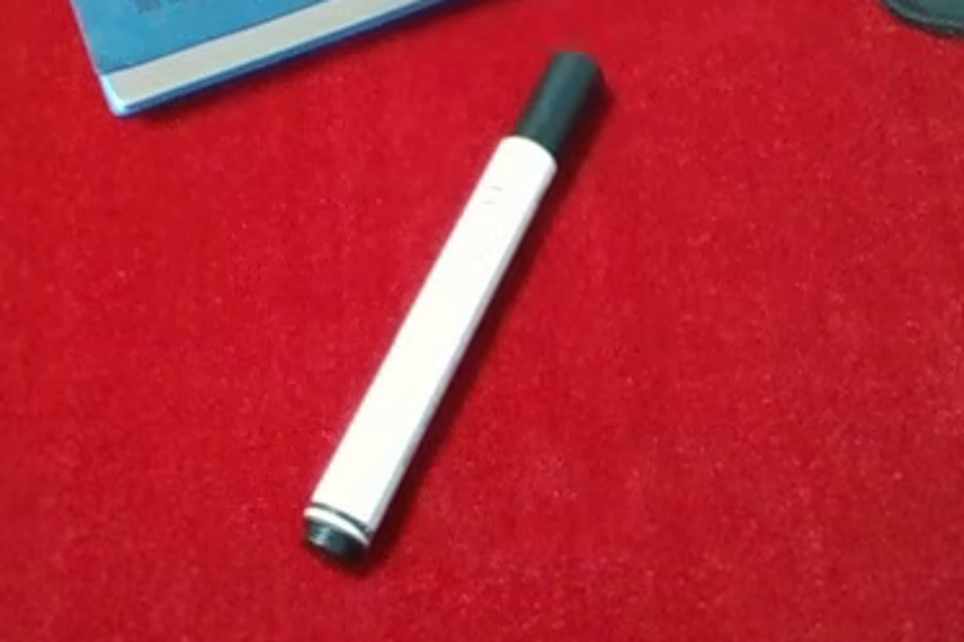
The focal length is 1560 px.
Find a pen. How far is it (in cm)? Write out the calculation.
Pixel: (460, 305)
Edge pixels: (421, 287), (483, 319)
Size in pixels = √((483 − 421)² + (319 − 287)²) = 70 px
True size ≈ 1.7 cm
Depth = focal length × true size ÷ size in pixels = 1560 × 1.7 ÷ 70 = 37.9 cm
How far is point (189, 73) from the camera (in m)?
0.43
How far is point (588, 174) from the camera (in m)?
0.42
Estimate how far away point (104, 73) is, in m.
0.42
